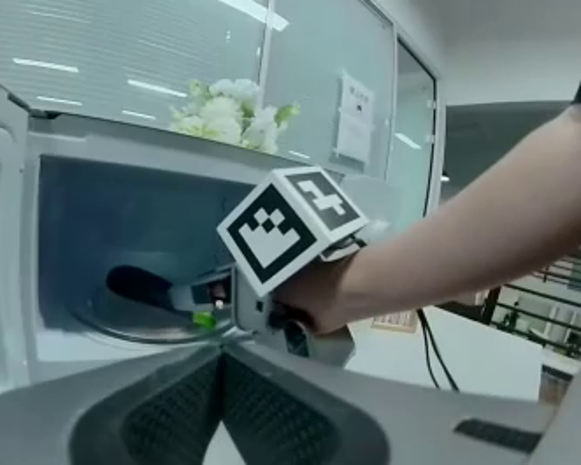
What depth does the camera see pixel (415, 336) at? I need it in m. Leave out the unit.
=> 0.50
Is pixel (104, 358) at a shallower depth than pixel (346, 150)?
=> Yes.
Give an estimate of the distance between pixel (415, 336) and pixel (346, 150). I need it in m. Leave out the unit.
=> 1.13
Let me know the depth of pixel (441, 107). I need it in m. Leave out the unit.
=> 2.31
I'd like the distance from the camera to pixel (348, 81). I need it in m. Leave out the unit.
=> 1.36
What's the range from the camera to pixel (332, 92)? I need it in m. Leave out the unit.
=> 1.30
